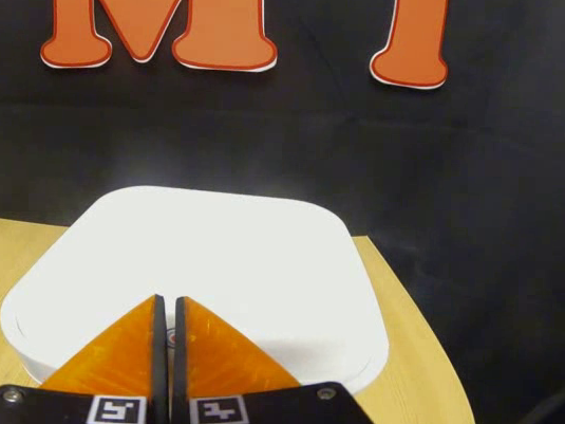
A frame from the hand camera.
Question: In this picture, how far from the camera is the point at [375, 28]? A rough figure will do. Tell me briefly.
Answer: The point at [375, 28] lies at roughly 40 cm from the camera.

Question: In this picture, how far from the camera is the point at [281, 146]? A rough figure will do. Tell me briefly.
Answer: The point at [281, 146] lies at roughly 50 cm from the camera.

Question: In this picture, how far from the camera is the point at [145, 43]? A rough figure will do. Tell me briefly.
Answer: The point at [145, 43] lies at roughly 37 cm from the camera.

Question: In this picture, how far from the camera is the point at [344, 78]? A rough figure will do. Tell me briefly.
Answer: The point at [344, 78] lies at roughly 44 cm from the camera.

